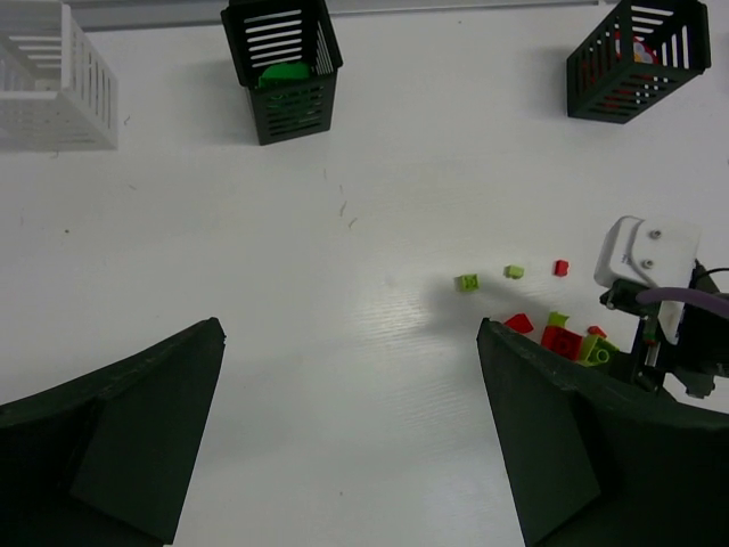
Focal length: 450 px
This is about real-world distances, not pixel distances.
(1) What is the direct line distance between the spot at 112,337 and the spot at 263,131?
Solution: Roughly 9.4 inches.
(2) what depth is the spot at 112,337 at
Solution: Roughly 16.1 inches.
(3) Distance of the spot at 68,506 from the lens?
Solution: Roughly 2.9 inches.
(4) Tell me the distance from the viewpoint to the spot at 549,325.
Solution: Roughly 18.3 inches.
(5) Depth estimate for the spot at 474,99, please.
Solution: Roughly 19.6 inches.
